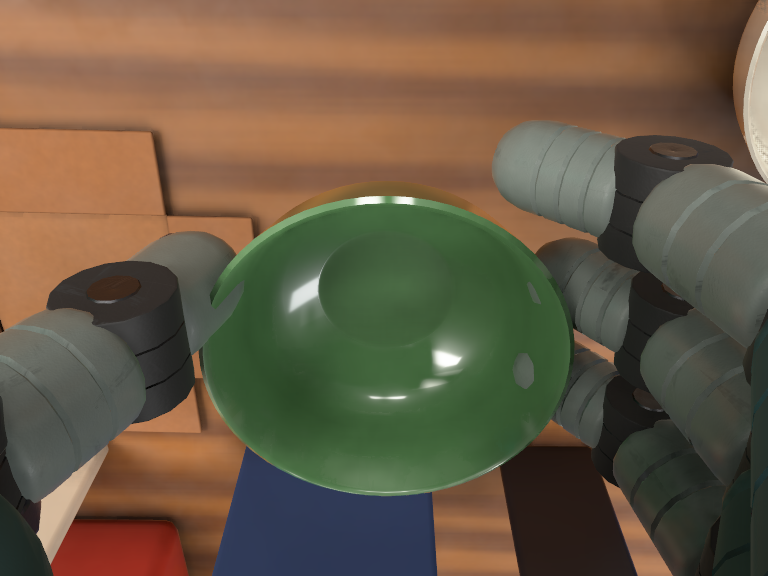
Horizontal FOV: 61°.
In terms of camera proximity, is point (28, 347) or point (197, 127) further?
point (197, 127)

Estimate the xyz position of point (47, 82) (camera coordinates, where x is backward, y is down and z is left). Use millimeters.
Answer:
(-347, -109, 179)

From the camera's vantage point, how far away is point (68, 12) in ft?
1.080

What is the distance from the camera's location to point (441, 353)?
0.785 ft

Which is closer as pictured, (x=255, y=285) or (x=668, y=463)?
(x=668, y=463)

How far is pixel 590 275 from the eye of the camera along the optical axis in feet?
0.601

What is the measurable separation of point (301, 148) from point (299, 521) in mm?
226

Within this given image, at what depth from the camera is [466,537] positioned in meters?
0.532

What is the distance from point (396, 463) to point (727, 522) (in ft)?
0.409

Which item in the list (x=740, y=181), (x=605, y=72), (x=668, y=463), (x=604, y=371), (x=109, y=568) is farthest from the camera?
(x=109, y=568)

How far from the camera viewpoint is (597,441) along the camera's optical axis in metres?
0.197

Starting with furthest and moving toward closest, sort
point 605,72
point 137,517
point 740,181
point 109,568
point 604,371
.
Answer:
1. point 137,517
2. point 109,568
3. point 605,72
4. point 604,371
5. point 740,181

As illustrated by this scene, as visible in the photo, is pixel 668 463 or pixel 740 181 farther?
pixel 668 463

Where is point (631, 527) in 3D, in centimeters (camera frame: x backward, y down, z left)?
(-52.4, 19.2, -19.8)

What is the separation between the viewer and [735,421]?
136 millimetres

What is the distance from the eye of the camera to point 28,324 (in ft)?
0.490

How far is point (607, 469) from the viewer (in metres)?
0.195

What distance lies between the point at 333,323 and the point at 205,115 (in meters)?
0.177

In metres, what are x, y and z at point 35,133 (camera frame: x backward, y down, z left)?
(-0.354, -0.084, 0.189)

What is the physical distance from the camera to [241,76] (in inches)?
13.56

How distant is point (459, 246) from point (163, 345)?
10.0cm

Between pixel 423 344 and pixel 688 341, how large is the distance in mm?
104

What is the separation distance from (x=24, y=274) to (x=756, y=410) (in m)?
0.415
